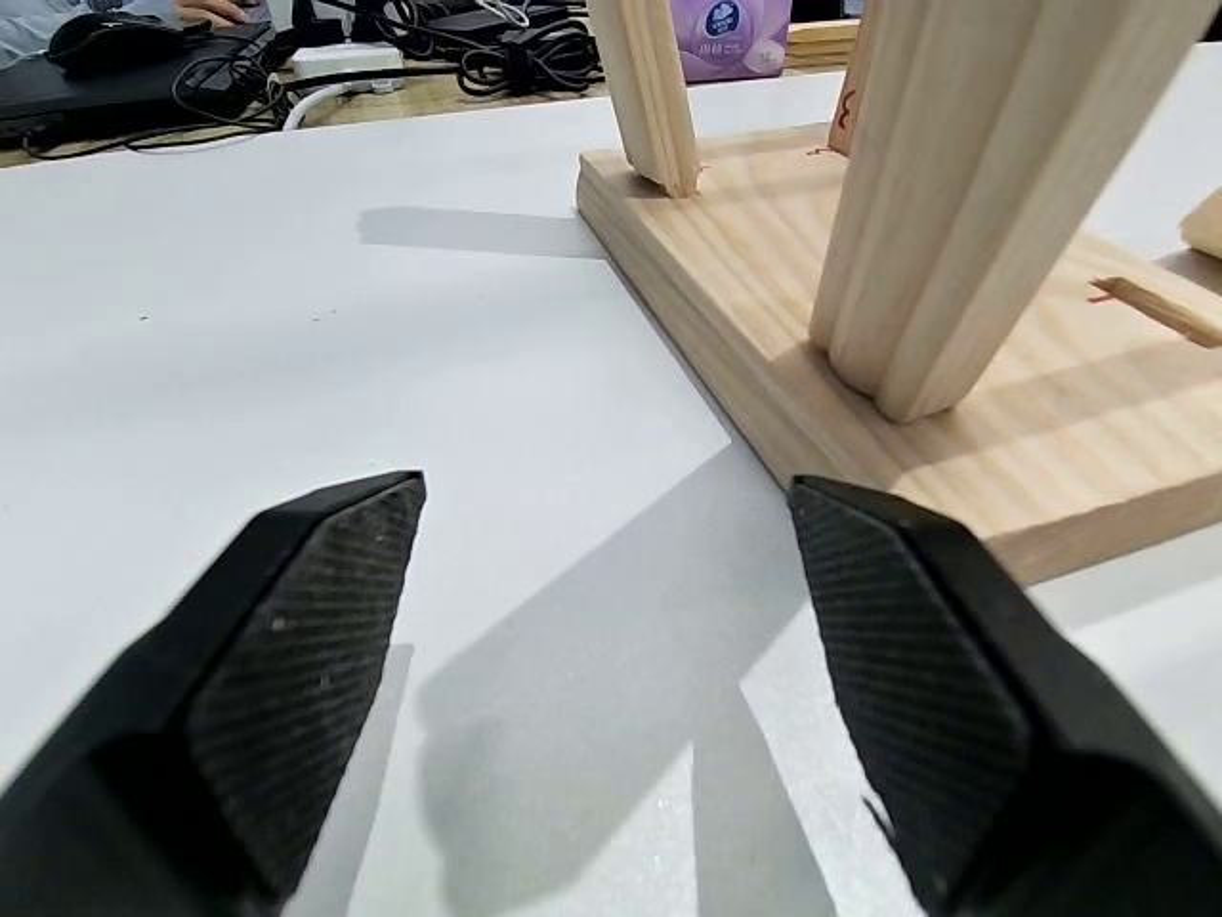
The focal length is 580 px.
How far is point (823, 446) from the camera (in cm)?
13.5
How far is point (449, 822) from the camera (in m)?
0.098
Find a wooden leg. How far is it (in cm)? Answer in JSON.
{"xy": [642, 86], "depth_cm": 19.9}
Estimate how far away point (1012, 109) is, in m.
0.089
